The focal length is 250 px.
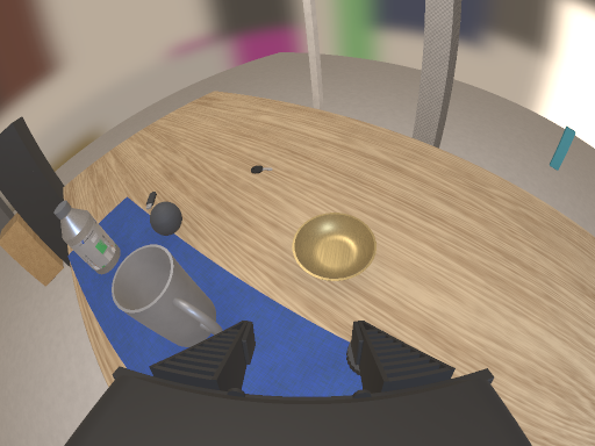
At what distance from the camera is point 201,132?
64.7cm

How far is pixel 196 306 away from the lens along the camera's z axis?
242mm

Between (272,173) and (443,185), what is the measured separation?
0.324 metres

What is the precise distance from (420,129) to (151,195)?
1.572 metres

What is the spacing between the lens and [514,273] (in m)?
0.267

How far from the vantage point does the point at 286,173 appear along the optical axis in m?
0.465

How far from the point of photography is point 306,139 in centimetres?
54.3

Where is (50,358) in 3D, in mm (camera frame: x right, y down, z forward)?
(-1513, 830, 822)

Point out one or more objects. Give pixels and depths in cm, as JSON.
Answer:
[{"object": "key", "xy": [259, 170], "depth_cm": 47.8}, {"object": "ball", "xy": [165, 218], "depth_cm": 35.2}, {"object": "bowl", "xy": [334, 246], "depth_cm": 33.8}, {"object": "bottle", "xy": [87, 238], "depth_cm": 29.7}, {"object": "plug", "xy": [151, 200], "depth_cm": 45.0}, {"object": "mug", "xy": [163, 314], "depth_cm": 19.8}]

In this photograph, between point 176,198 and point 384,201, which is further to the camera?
point 176,198

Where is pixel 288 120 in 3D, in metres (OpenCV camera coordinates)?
(-0.023, -0.272, 0.624)

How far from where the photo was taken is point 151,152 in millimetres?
622

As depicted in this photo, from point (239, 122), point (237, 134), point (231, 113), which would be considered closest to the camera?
point (237, 134)

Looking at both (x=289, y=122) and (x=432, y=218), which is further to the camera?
(x=289, y=122)

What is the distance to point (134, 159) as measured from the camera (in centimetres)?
61.6

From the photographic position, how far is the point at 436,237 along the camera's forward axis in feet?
1.084

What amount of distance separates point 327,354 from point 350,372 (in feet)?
0.106

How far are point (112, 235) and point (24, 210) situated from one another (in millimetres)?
1142
